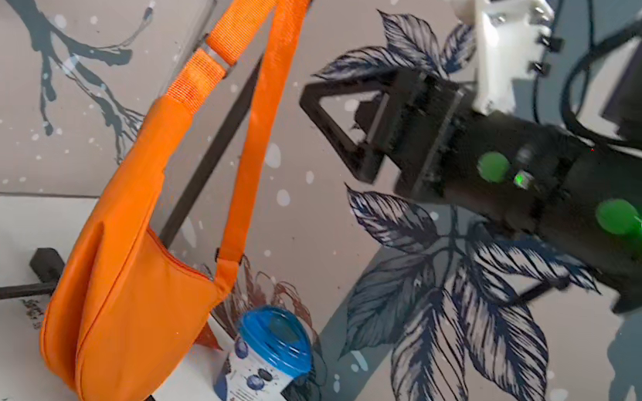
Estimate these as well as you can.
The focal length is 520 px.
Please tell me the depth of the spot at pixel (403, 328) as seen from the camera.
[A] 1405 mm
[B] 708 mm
B
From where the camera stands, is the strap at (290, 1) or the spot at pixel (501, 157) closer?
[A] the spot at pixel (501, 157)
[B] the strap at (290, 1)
A
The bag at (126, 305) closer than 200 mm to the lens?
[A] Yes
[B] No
B
